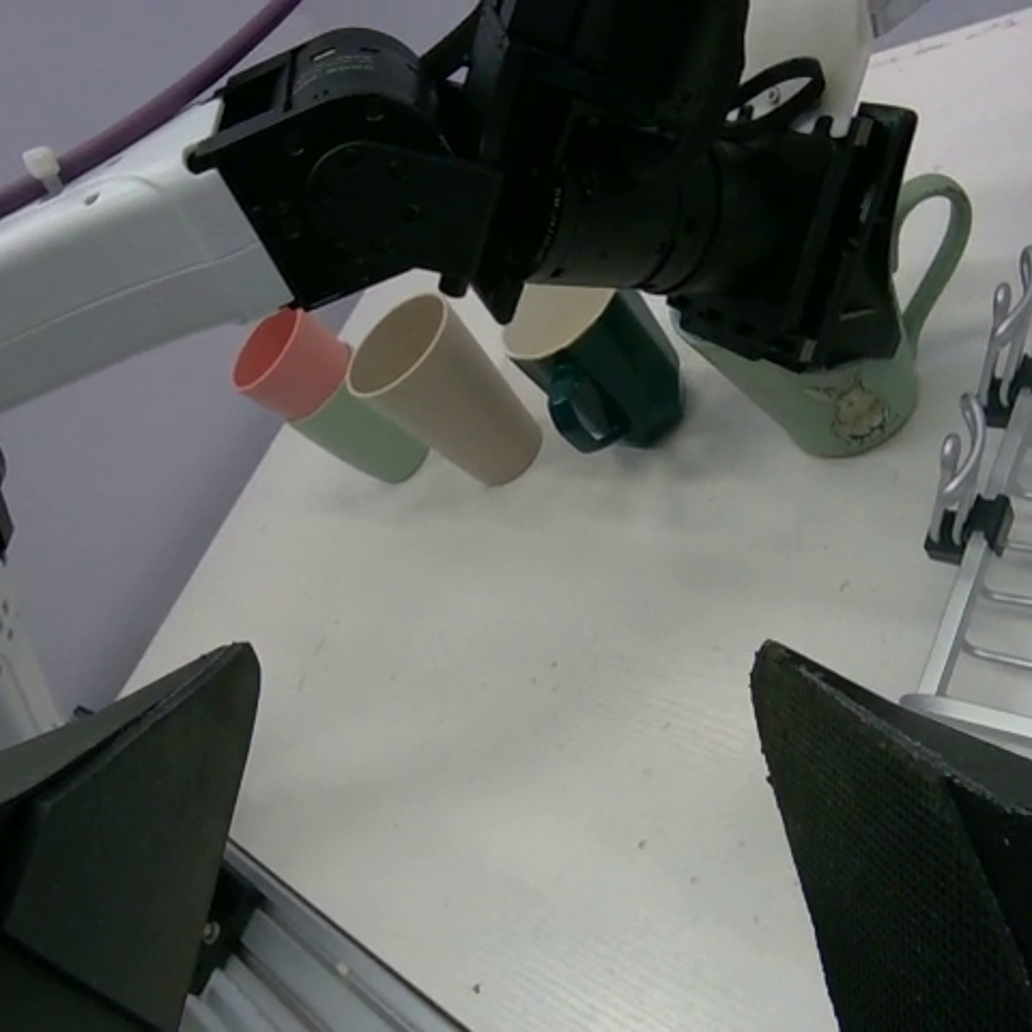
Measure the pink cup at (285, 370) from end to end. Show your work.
True span ≈ 7.2 cm
Endpoints: (259, 401), (323, 327)
Span in the image = √((323 − 259)² + (401 − 327)²) = 98 px
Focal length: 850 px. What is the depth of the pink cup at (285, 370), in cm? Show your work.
Depth = focal length × true span / span in the image = 850 × 7.2 / 98 = 62.4 cm
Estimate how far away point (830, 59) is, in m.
0.292
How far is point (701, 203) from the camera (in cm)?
29.6
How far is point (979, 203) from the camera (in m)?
0.486
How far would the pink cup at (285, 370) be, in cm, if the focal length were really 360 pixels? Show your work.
Depth = focal length × true span / span in the image = 360 × 7.2 / 98 = 26.4 cm
